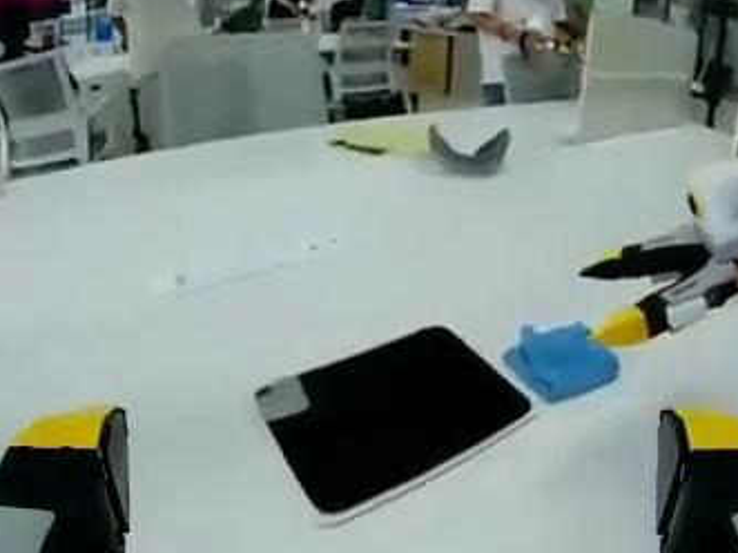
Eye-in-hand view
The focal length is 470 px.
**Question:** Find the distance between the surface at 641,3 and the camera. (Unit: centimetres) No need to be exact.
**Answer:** 453

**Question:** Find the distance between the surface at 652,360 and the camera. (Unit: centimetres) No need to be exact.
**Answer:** 48

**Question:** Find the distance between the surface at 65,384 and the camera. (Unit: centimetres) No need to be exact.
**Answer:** 43

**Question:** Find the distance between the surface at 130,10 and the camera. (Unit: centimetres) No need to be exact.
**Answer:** 175

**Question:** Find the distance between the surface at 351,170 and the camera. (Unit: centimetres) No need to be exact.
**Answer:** 95

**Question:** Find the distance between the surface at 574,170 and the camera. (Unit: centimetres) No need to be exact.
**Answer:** 99

